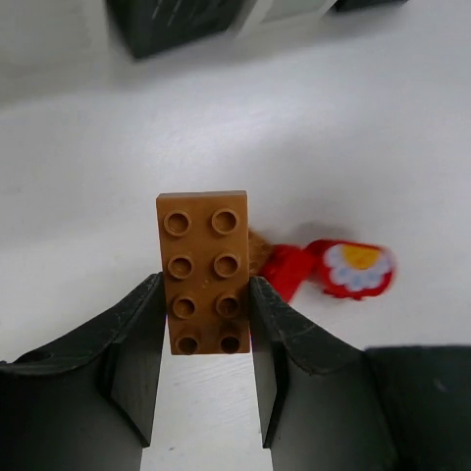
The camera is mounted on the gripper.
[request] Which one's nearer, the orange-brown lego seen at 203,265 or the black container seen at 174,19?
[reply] The orange-brown lego is closer.
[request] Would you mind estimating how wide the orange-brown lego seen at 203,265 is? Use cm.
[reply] Somewhere near 3.1 cm.
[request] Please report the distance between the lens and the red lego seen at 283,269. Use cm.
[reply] About 27.3 cm.
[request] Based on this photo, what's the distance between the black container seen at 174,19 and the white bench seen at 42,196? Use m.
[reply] It comes to 0.145 m.
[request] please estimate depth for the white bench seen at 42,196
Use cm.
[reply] Estimated at 26.6 cm.
